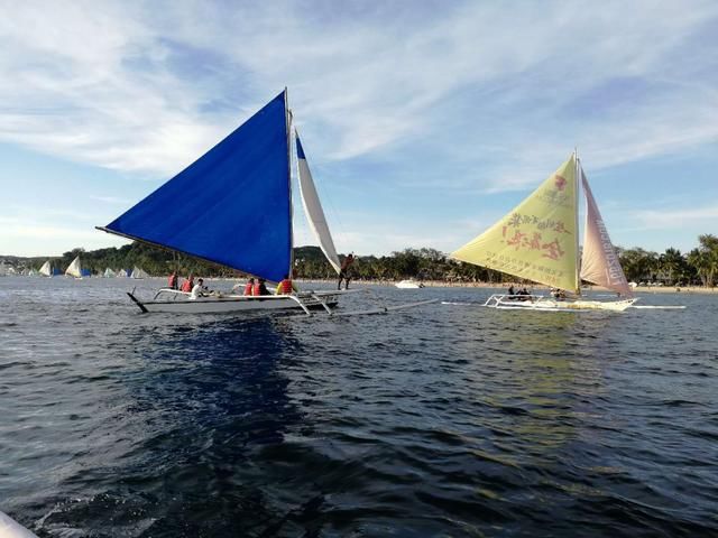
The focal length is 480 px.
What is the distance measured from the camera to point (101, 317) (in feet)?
106

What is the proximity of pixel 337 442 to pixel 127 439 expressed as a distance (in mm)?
3649

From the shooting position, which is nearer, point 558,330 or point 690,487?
point 690,487

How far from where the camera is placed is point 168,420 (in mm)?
9602

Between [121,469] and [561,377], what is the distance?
1220 centimetres

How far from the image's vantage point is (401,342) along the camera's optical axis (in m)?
22.5

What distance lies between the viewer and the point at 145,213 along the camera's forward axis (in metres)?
26.9

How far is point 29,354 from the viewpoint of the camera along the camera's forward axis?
17.9 meters

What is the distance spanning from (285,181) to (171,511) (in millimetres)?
28015

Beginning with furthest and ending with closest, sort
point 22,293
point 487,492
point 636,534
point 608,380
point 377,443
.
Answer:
point 22,293 → point 608,380 → point 377,443 → point 487,492 → point 636,534

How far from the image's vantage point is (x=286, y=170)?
32.4 m

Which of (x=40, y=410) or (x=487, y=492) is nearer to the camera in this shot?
(x=487, y=492)

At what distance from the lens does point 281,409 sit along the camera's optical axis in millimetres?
10570

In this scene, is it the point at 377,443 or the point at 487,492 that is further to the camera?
the point at 377,443

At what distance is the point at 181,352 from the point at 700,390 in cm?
1679

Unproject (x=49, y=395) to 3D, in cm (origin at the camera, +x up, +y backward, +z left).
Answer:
(-306, -1173, 749)

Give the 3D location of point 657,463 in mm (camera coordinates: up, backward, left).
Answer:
(-3084, -7676, -4737)

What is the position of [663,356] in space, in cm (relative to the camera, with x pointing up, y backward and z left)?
(-357, -1962, -1234)

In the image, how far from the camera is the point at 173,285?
37.9 meters

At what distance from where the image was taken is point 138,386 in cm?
1264

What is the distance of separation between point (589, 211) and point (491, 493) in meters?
38.8

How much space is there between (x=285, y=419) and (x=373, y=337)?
14.3 meters

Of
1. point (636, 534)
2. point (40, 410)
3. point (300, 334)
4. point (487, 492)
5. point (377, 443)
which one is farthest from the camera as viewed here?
point (300, 334)
